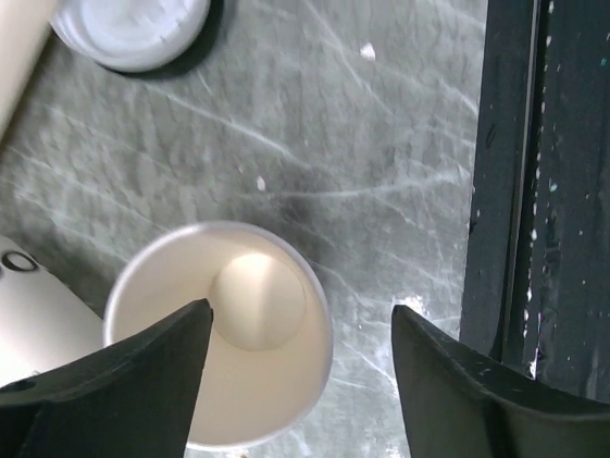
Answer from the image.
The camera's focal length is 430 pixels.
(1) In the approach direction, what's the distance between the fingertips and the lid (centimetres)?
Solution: 17.1
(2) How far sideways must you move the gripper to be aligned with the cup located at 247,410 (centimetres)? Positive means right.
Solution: -2.3
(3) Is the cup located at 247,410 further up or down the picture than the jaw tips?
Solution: down
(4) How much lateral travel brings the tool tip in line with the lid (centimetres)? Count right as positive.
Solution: -10.4
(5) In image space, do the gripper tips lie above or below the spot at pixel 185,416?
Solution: above
